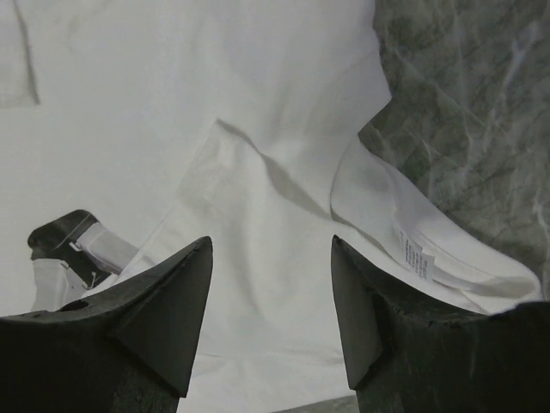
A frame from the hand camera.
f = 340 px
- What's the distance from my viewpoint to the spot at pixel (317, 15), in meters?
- About 0.156 meters
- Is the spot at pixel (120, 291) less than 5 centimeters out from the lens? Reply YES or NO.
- NO
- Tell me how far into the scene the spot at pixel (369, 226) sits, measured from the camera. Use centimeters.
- About 20.2 centimeters
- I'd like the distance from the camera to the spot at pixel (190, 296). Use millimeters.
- About 114 millimeters
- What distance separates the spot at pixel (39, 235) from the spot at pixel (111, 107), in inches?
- About 5.2 inches
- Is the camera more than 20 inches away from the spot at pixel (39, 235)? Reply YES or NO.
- NO
